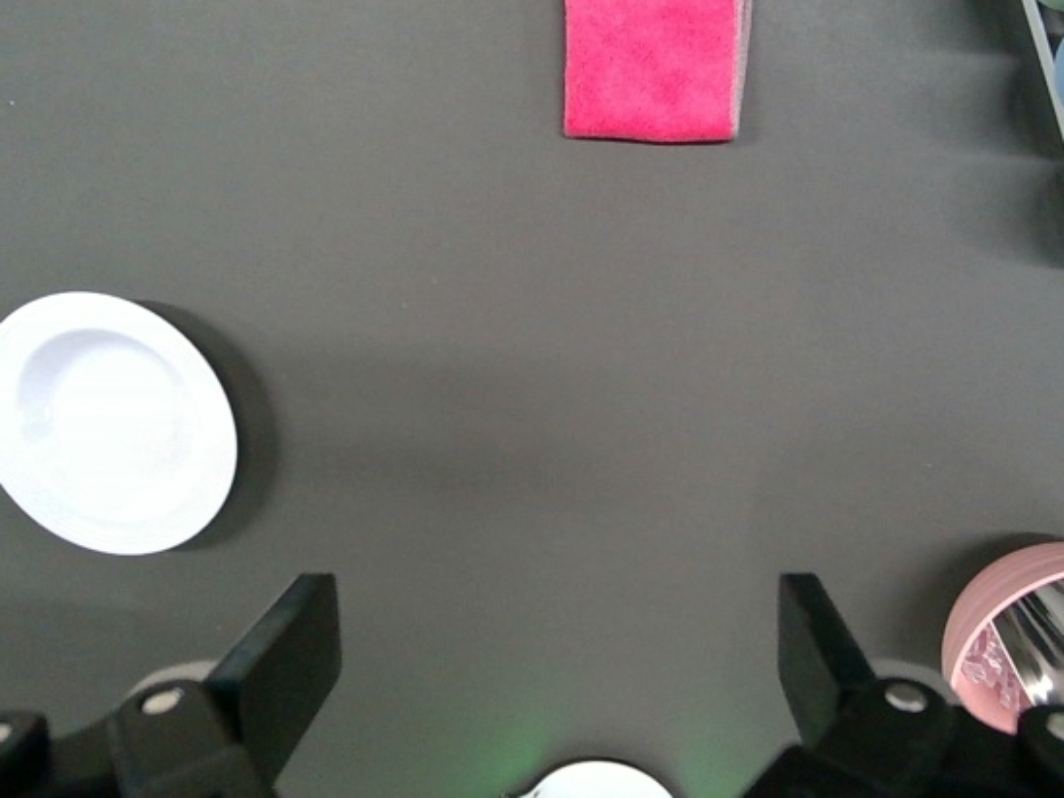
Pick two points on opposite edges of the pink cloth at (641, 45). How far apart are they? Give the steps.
Real size ≈ 11.9 cm
Edges: (567, 43), (746, 49)
Apparent size = √((746 − 567)² + (49 − 43)²) = 179 px
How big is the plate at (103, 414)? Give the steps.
Real size ≈ 22.3 cm
Edges: (3, 322), (206, 525)
Apparent size = √((206 − 3)² + (525 − 322)²) = 287 px
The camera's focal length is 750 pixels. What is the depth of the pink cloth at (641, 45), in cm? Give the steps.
Depth = focal length × real size ÷ apparent size = 750 × 11.9 ÷ 179 = 49.9 cm
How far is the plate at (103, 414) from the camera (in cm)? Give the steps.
Depth = focal length × real size ÷ apparent size = 750 × 22.3 ÷ 287 = 58.3 cm
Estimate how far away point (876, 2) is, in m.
0.496
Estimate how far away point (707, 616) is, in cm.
60.5
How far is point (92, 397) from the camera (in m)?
0.612
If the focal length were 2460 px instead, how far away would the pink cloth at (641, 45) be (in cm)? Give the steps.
Depth = focal length × real size ÷ apparent size = 2460 × 11.9 ÷ 179 = 163.5 cm
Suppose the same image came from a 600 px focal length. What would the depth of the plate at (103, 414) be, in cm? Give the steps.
Depth = focal length × real size ÷ apparent size = 600 × 22.3 ÷ 287 = 46.6 cm
